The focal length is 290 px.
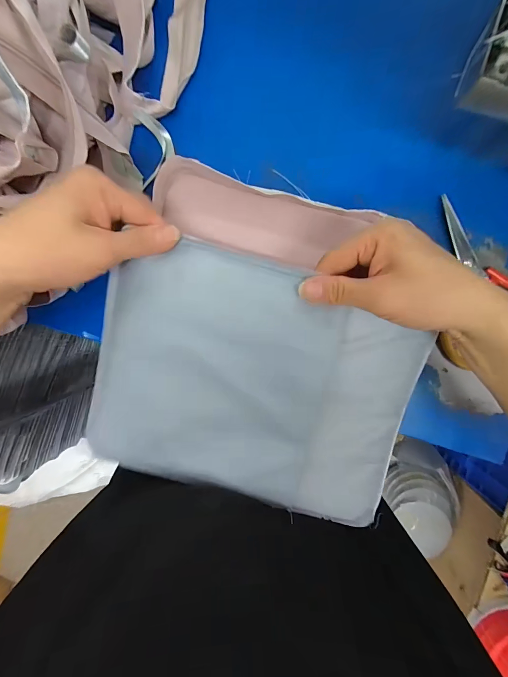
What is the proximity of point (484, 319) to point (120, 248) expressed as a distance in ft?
0.85

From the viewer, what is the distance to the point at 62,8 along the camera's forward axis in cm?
21.5

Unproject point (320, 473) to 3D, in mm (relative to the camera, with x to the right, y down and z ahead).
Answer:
(64, 129, 277)

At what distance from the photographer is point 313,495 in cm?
27.6

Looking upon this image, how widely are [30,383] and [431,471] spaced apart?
1073 mm

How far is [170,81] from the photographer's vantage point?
0.33 metres

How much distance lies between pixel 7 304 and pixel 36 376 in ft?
1.15

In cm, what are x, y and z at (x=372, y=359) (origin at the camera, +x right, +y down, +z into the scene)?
(10.8, 1.9, 26.7)

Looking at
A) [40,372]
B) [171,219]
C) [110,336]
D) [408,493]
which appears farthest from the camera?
[408,493]

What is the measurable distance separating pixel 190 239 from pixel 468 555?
1.14 m

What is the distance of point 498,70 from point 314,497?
36.0cm

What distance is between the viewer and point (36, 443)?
531 millimetres

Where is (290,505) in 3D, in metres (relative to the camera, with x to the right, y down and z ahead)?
(0.034, 0.157, 0.273)

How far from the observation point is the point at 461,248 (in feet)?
1.06

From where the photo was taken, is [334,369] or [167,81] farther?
[167,81]

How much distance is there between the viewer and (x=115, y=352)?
0.858 ft

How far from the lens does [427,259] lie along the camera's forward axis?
0.660 ft

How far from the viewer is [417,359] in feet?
0.89

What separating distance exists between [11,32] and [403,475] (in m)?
1.15

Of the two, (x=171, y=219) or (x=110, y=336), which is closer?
(x=110, y=336)

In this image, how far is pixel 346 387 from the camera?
27.2 cm

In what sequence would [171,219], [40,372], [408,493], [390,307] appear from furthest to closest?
[408,493] → [40,372] → [171,219] → [390,307]

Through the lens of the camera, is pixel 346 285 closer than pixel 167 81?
Yes
